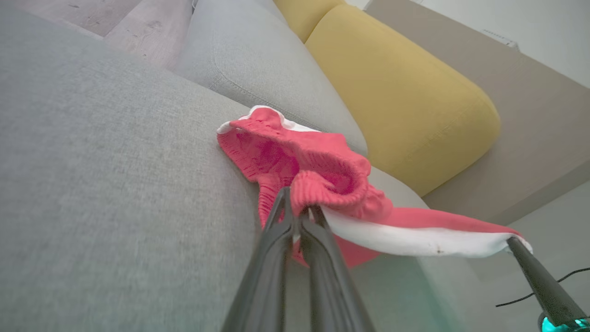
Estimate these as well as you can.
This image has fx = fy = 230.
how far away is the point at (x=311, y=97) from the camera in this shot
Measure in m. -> 0.612 m.
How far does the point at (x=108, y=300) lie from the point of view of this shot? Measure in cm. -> 10.2 cm.
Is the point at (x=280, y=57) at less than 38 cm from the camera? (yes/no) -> No.
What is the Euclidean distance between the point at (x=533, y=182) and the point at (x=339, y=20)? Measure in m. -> 1.129 m.
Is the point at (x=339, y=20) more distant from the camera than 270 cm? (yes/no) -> No.
